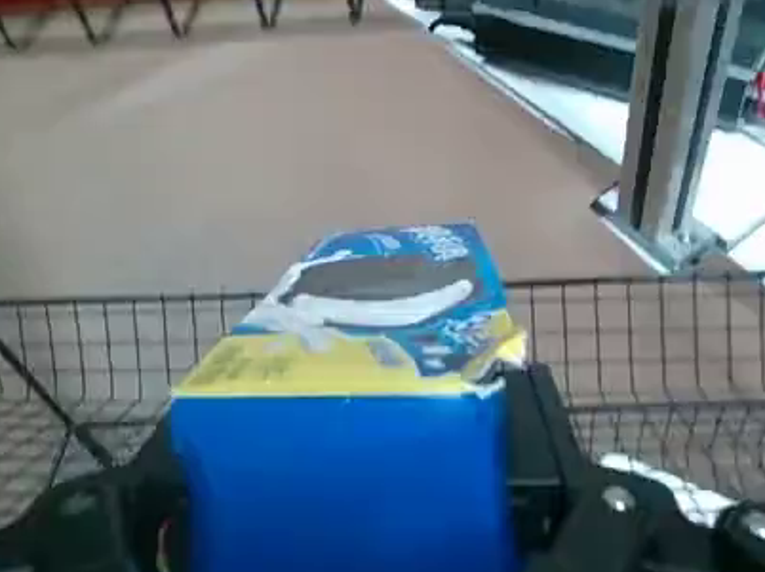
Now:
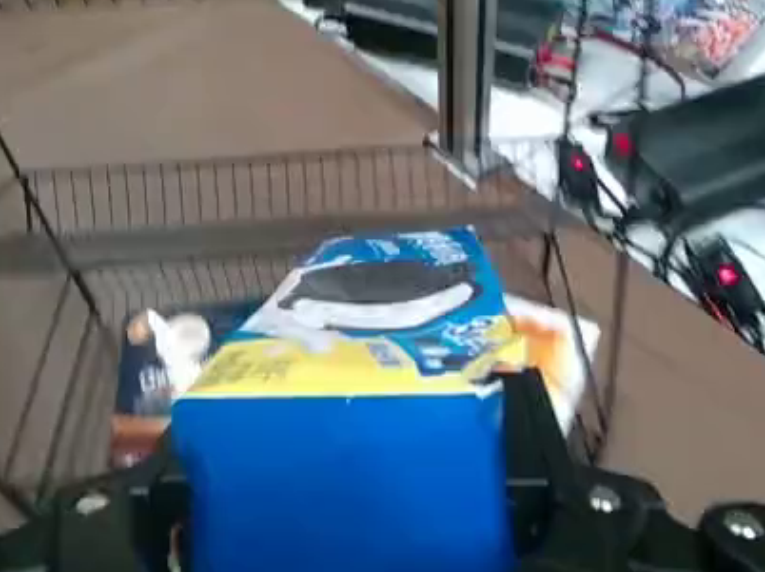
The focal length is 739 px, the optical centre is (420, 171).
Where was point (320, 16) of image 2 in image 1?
[436, 21]
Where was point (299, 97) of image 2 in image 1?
[411, 134]
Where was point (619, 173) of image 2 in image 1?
out of view
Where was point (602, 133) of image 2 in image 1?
out of view
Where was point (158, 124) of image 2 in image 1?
[223, 170]
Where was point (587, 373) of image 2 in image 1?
out of view
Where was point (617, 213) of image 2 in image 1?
out of view
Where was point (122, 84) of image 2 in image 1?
[181, 112]
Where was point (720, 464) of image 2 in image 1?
out of view
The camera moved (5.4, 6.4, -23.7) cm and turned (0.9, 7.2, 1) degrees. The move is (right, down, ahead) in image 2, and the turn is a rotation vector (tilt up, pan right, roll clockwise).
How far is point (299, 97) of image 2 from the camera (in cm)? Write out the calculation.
In image 1: (411, 134)
Lens distortion: small
With the camera's turn undone = (411, 134) rotated by (-0.9, -7.2, -1) degrees = (317, 146)
Shift in y = 146 − 97 = 49 px
Pixels from centre = 146 − 171 = -25 px
Depth = (focal length × move down − pixels from centre × move ahead) ÷ shift = (739 × 6.4 − (-25) × (-23.7)) ÷ 49 = (4729.6 − 592.5) ÷ 49 = 4137.1 ÷ 49 = 84.4 cm
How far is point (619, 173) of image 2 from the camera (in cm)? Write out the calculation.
In image 1: out of view, so can't triangulate
Estimated depth ≈ 74.2 cm
